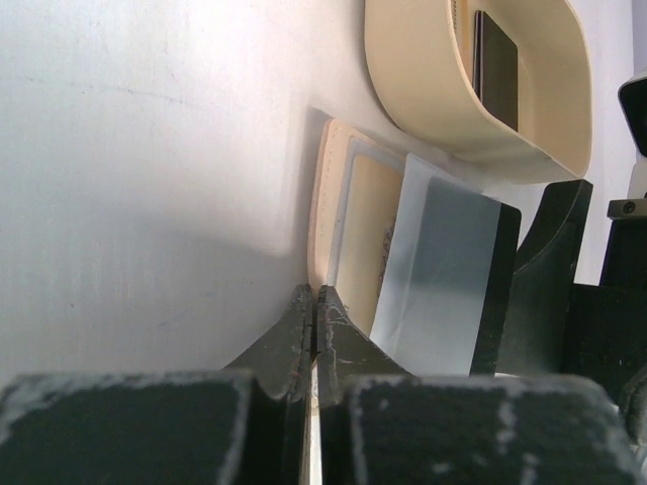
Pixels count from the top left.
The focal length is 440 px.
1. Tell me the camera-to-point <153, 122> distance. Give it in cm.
roughly 11.7 centimetres
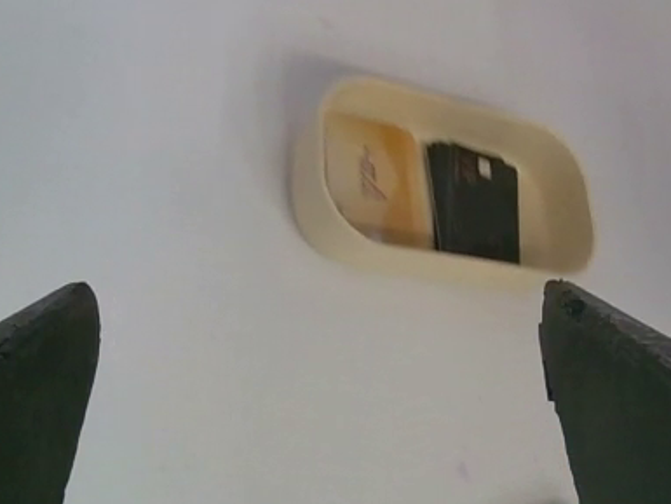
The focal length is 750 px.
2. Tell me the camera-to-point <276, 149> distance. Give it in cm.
roughly 41.7 centimetres
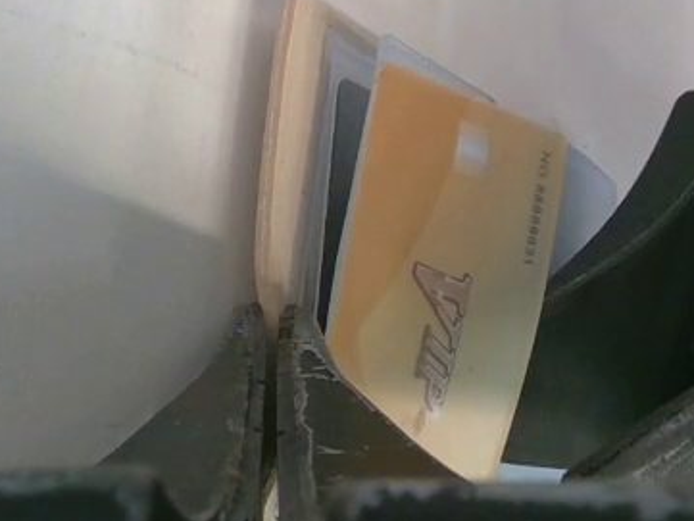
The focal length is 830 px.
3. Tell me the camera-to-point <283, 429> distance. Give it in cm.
roughly 9.3 centimetres
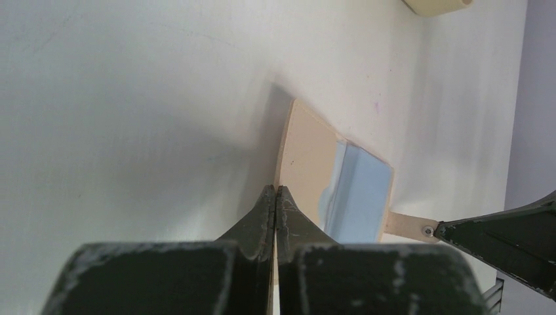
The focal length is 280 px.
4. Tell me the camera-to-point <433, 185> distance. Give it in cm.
roughly 35.3 centimetres
